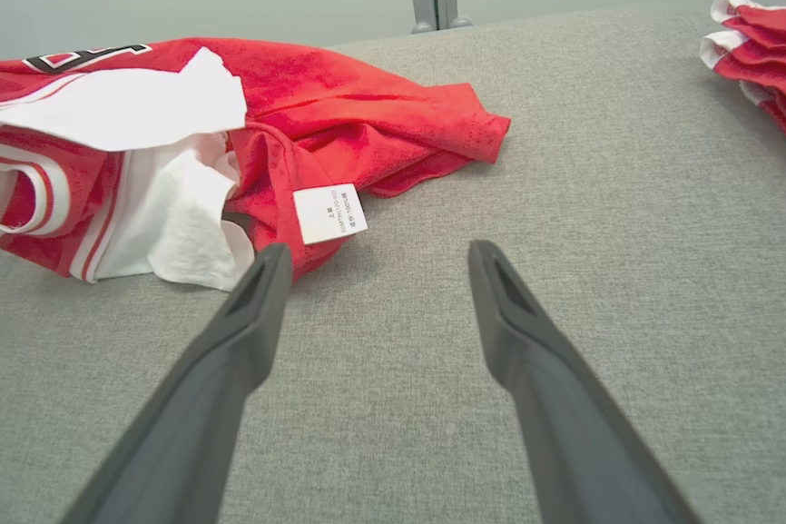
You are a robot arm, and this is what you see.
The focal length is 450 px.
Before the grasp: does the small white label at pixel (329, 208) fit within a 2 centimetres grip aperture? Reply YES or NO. NO
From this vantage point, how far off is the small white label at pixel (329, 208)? The distance between the lens and the small white label at pixel (329, 208) is 0.221 metres.
